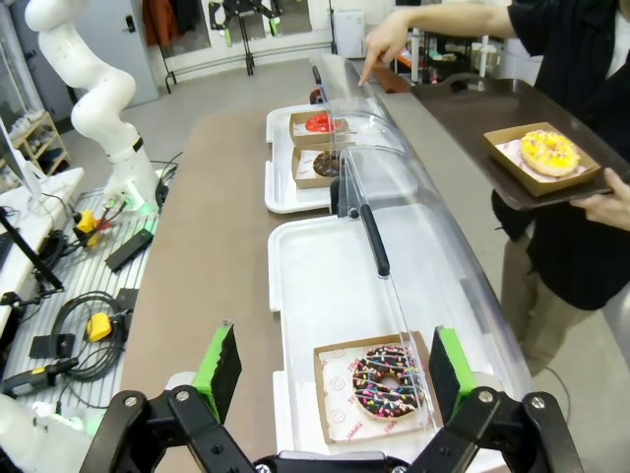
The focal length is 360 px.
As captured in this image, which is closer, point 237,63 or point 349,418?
point 349,418

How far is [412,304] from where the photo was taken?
0.507 meters

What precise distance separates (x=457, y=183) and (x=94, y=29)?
3.976 metres

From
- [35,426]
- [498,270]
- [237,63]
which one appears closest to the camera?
[35,426]

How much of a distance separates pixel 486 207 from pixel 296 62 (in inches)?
121.58

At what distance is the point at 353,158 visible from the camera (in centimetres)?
50.3

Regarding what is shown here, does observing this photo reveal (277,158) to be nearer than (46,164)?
Yes

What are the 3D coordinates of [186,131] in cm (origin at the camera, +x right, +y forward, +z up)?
(-115.4, 292.9, 99.6)

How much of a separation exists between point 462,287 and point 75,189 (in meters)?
1.271

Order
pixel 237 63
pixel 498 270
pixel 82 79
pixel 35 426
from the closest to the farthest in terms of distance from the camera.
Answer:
1. pixel 35 426
2. pixel 82 79
3. pixel 498 270
4. pixel 237 63

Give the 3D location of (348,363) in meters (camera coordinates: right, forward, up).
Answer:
(0.043, 0.455, -0.158)

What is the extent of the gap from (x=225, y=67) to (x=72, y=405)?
4.322 metres

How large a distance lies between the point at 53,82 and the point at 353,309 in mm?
5234

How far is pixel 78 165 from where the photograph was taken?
2.932 m

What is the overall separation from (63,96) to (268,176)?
4879mm

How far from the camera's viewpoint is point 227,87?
141.77 inches

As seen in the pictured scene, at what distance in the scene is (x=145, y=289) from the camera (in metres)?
0.596

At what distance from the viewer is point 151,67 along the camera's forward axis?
3.483 m

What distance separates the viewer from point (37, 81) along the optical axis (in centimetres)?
344.2

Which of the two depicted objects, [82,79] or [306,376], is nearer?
[306,376]

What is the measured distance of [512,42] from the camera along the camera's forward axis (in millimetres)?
2425

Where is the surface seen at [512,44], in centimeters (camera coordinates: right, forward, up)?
(170.1, 243.4, 172.6)

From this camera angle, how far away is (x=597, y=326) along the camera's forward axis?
51.02 inches
